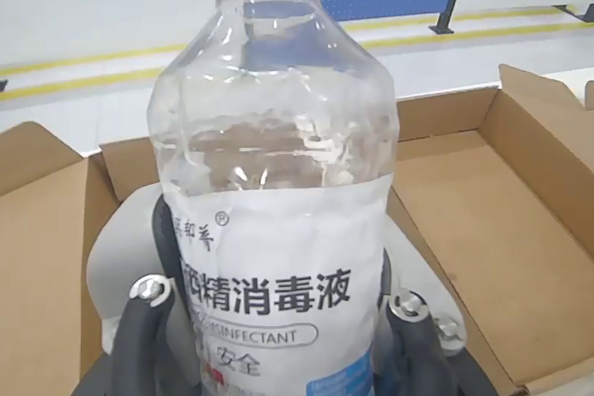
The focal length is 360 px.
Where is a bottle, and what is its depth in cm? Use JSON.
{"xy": [274, 125], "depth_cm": 8.0}
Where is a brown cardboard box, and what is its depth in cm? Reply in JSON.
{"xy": [571, 241], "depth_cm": 37.5}
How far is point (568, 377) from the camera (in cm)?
22.6
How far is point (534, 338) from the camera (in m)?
0.309
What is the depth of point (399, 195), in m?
0.414
